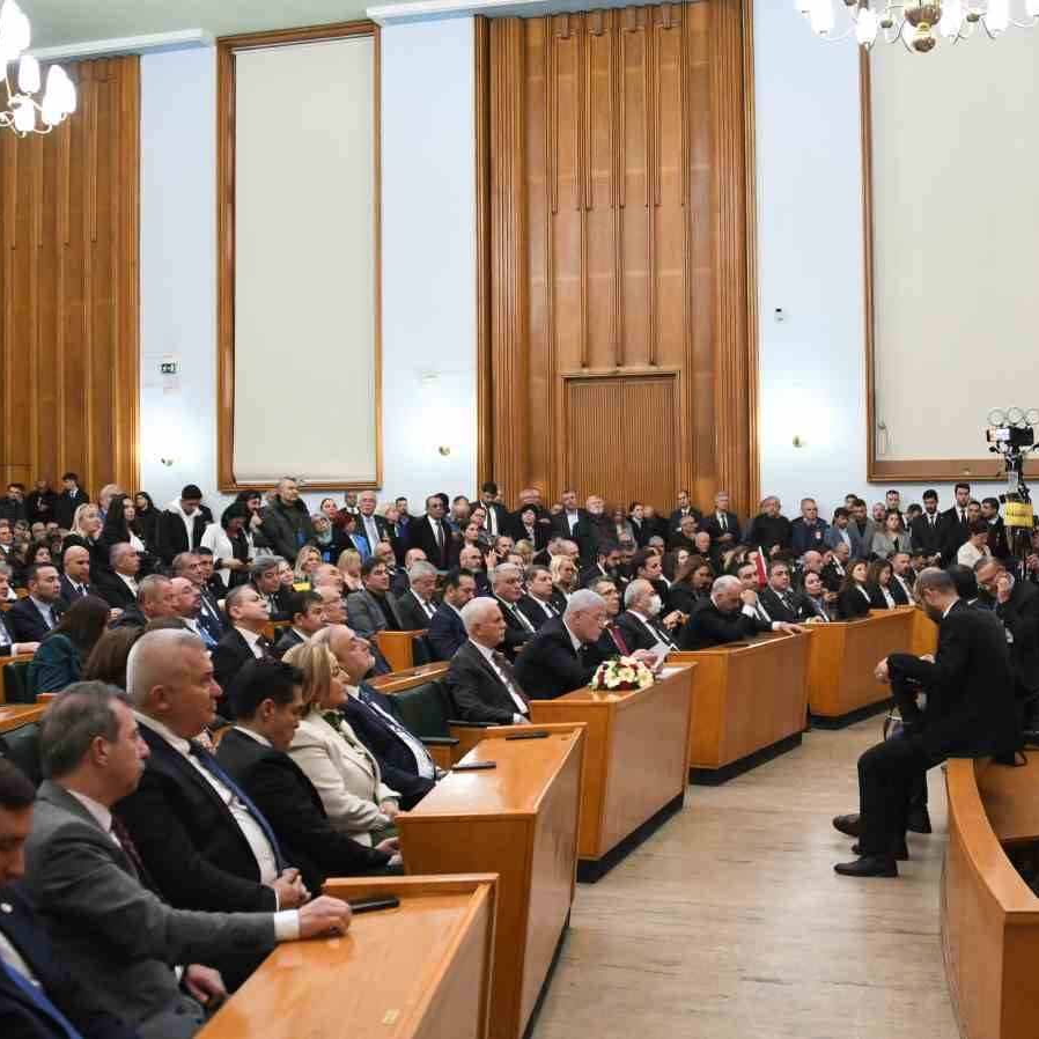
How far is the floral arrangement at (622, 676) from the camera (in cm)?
561.7
